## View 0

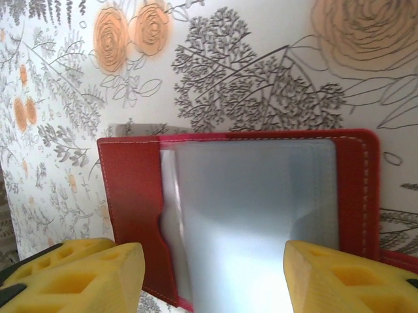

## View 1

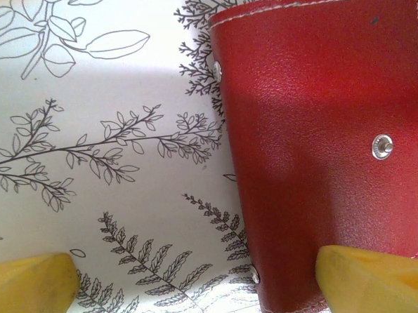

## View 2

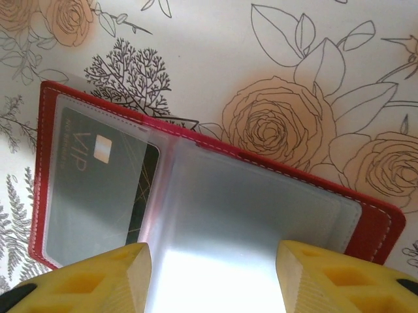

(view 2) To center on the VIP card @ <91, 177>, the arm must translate left.
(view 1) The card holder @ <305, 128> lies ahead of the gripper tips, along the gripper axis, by 0.4 inches.
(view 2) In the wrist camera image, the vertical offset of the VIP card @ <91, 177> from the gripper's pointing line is 0.5 inches up.
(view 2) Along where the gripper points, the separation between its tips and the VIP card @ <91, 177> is 1.3 inches.
